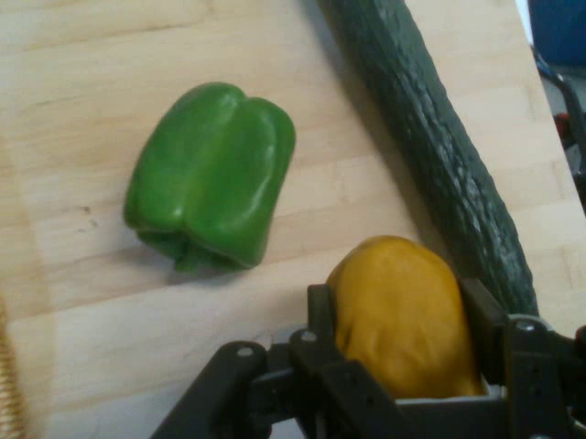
**The green bell pepper seen at (x=212, y=175) — how wide is it in reality?
1: 13.3 cm
2: 6.2 cm**
2

**Measure the green bell pepper seen at (x=212, y=175) for me, longest side.
1: 1.4 cm
2: 8.9 cm
3: 4.8 cm
4: 2.6 cm**
2

**Estimate the true distance between the cucumber seen at (x=430, y=137) and the green bell pepper seen at (x=212, y=175).
1: 17.4 cm
2: 11.2 cm**
2

**Of the yellow-orange bell pepper seen at (x=403, y=312) and the cucumber seen at (x=430, y=137), which sits deeper in the scene?
1: the cucumber
2: the yellow-orange bell pepper**
1

